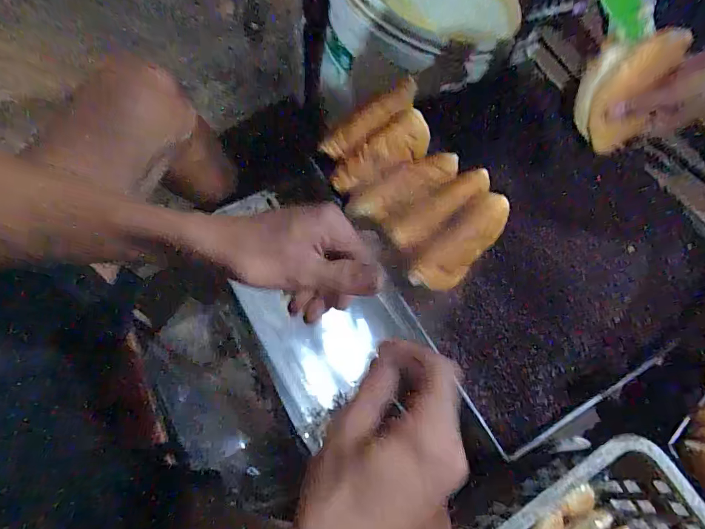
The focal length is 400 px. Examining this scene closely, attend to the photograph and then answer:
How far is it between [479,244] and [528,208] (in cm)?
9.1

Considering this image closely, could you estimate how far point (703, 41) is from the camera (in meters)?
0.405

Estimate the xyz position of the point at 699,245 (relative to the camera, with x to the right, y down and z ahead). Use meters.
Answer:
(0.479, -0.026, 0.555)

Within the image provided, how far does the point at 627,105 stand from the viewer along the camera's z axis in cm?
44.3

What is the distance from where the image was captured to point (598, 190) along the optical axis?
0.520 metres

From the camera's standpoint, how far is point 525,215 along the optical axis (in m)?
0.514

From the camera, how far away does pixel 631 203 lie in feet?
1.793

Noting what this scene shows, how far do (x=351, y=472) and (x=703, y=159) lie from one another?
0.572 meters

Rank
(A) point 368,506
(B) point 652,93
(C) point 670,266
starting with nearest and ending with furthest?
(A) point 368,506 → (B) point 652,93 → (C) point 670,266

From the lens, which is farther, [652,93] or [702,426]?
[702,426]

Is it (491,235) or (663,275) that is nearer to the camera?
(491,235)

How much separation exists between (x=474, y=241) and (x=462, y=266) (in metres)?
0.035

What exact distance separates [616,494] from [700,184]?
411mm

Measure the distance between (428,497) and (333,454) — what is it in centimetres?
5.2

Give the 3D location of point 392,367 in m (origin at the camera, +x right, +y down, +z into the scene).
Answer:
(0.024, 0.060, 0.235)

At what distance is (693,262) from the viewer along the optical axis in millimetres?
567

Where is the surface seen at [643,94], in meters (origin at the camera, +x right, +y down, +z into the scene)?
(0.319, -0.186, 0.441)

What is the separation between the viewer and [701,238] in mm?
550

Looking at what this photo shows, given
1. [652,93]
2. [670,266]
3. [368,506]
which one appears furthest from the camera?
[670,266]

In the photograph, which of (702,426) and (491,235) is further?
(702,426)

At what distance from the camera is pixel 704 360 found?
60.0 centimetres

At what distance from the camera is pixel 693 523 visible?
440 mm

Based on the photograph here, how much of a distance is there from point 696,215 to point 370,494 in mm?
592
